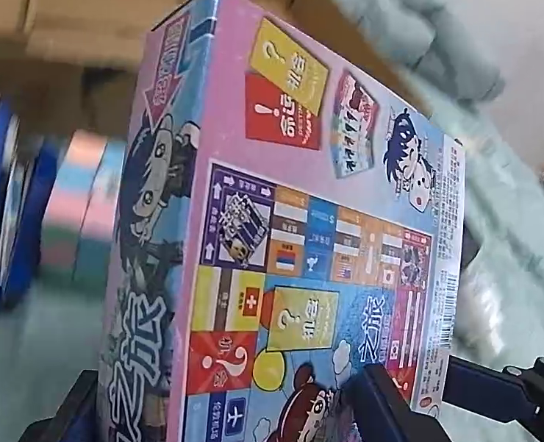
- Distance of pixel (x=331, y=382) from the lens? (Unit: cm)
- 11.3 cm.
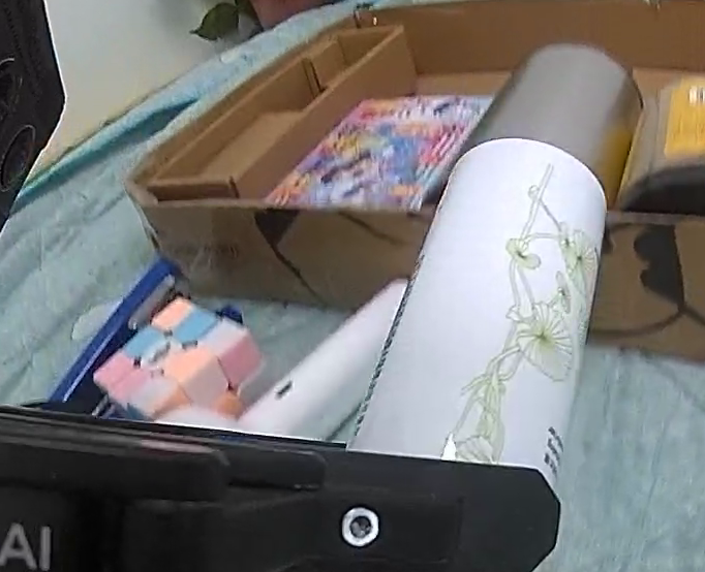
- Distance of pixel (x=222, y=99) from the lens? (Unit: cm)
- 45.6 cm.
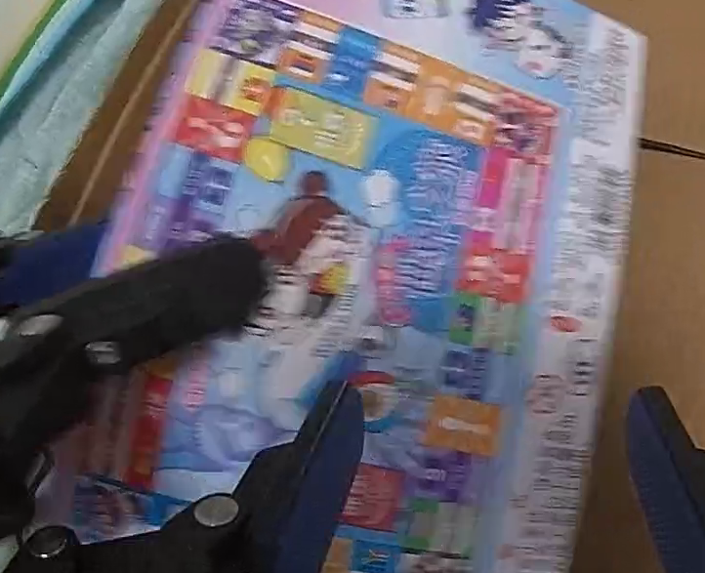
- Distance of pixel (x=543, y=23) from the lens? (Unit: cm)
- 14.6 cm.
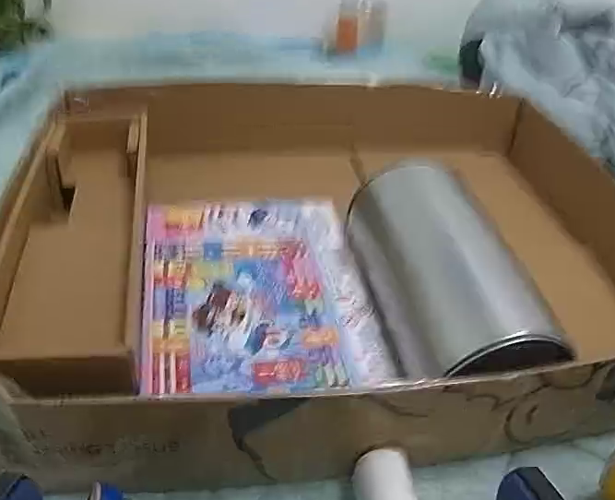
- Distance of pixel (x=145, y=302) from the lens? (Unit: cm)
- 29.4 cm.
